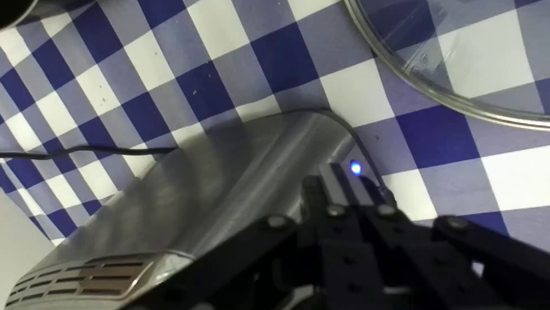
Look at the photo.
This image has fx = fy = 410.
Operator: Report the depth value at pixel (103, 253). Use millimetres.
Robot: ~232 mm
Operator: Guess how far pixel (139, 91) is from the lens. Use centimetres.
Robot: ~38.9 cm
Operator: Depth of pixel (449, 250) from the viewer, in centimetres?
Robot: ~10.7 cm
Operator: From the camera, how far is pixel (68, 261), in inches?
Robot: ~9.8 in
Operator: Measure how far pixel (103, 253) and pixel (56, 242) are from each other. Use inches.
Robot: ~17.5 in
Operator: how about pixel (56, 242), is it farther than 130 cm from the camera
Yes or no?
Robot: no
